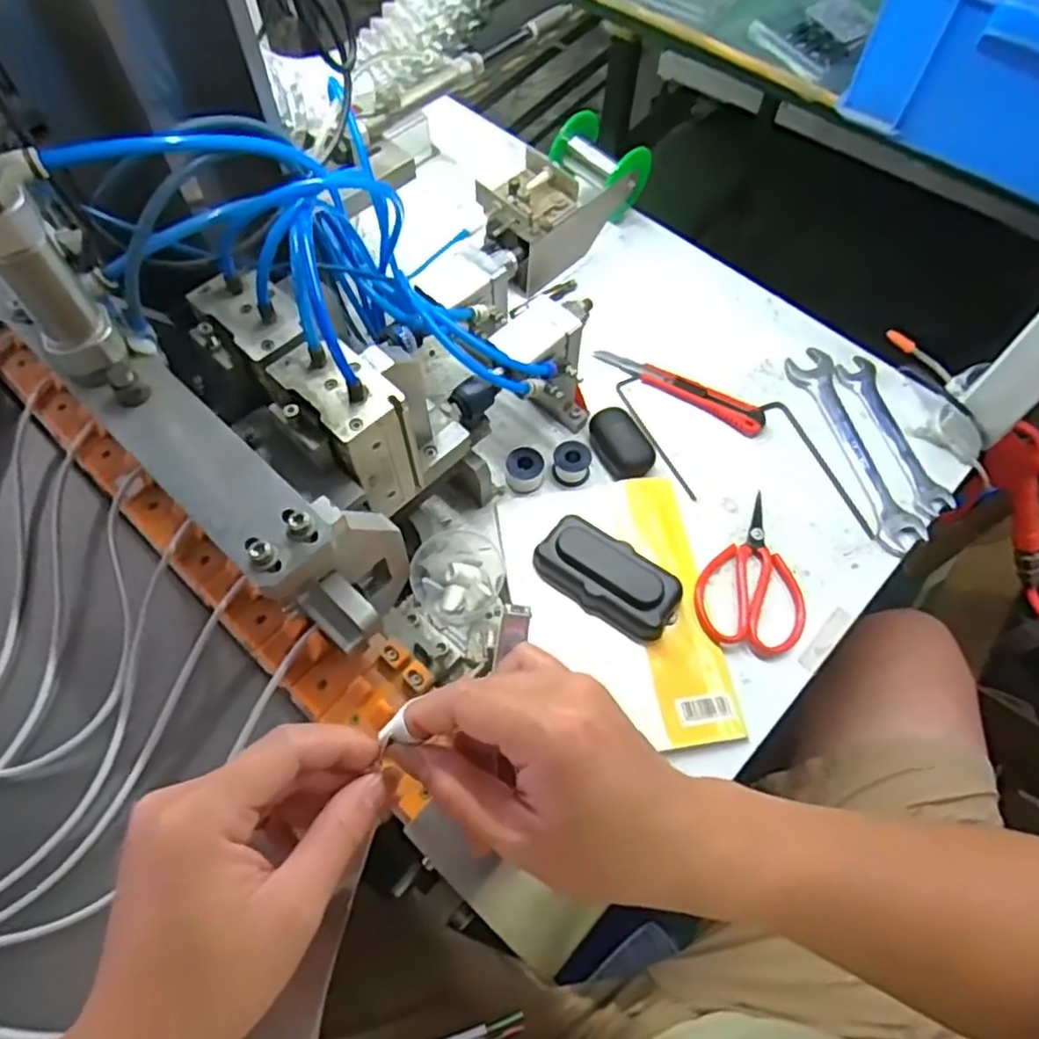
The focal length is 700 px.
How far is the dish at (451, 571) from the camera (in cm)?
51.4
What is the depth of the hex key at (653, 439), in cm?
58.4
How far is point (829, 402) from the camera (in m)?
0.58
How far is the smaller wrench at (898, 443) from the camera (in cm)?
58.4
